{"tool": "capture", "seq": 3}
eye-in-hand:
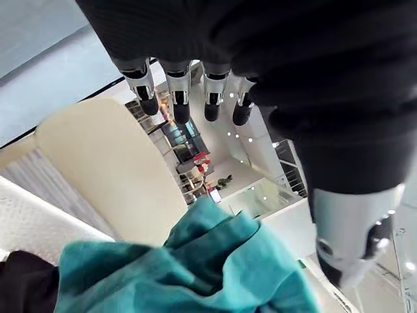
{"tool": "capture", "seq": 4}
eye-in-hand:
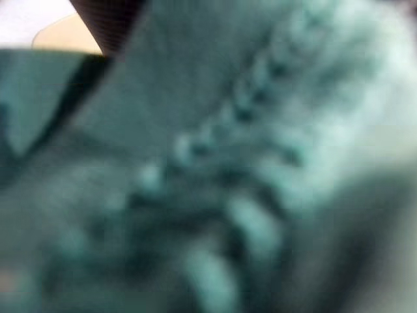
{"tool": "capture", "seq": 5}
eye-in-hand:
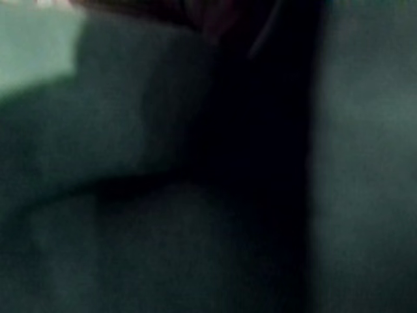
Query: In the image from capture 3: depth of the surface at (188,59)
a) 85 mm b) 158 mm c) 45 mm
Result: a
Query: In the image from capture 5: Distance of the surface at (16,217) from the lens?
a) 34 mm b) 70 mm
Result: b
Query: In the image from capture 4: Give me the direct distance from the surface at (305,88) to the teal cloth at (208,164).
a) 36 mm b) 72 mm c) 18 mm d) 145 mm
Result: a
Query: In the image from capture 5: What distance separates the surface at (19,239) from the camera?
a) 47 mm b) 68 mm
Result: b
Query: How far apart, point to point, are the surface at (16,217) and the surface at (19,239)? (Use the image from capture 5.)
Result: 9 mm.
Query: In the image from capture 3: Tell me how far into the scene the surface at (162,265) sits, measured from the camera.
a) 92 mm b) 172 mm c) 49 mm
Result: a
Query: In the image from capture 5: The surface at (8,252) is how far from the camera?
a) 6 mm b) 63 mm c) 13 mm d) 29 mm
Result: b
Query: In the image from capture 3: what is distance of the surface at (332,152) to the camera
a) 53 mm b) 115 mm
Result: a
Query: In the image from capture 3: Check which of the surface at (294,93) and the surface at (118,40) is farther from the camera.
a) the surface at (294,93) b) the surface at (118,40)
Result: b
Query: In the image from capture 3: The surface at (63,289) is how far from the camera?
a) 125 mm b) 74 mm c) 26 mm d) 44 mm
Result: b
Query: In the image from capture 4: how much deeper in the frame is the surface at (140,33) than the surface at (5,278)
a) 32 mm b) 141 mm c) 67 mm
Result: a
